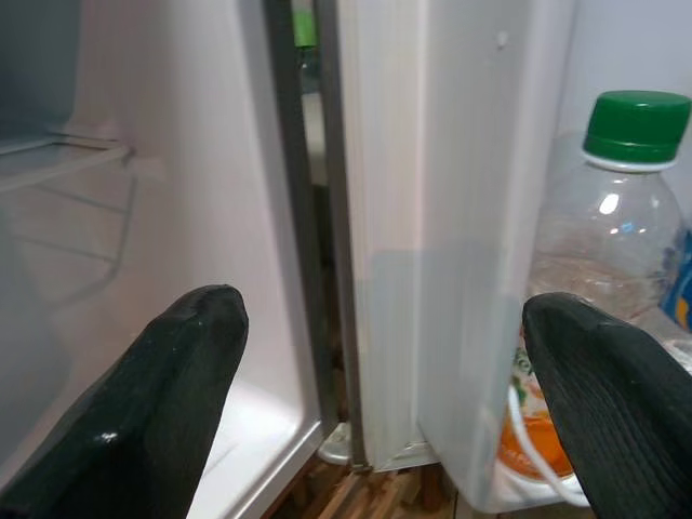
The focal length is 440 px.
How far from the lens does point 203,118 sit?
0.22 metres

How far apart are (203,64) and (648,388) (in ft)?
0.70

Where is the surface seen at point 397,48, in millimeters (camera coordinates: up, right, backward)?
(77, 17, -158)

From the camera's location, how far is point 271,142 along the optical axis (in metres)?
0.21

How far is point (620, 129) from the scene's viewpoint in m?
0.15

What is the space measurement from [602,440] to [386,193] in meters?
0.13

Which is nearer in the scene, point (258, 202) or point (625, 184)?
point (625, 184)

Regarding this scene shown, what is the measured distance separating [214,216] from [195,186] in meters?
0.02

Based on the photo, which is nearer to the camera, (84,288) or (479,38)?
(479,38)

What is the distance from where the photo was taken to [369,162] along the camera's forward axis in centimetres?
18.6

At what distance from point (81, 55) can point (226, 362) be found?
0.848 ft

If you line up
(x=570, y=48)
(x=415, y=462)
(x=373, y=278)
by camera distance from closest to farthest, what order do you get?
(x=570, y=48) < (x=373, y=278) < (x=415, y=462)

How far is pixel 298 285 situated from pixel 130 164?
13.8 cm

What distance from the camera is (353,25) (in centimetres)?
16.3

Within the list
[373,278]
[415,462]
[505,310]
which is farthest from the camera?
[415,462]

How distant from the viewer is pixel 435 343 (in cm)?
20.8

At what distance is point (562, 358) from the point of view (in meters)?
0.08

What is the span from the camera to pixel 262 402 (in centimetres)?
32.5

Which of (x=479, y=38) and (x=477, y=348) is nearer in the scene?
(x=479, y=38)

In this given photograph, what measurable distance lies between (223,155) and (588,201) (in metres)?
0.17

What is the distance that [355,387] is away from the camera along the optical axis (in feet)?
0.88

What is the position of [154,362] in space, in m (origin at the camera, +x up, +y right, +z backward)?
(-0.015, -0.030, -0.066)

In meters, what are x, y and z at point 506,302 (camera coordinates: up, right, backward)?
(-0.015, 0.054, -0.152)
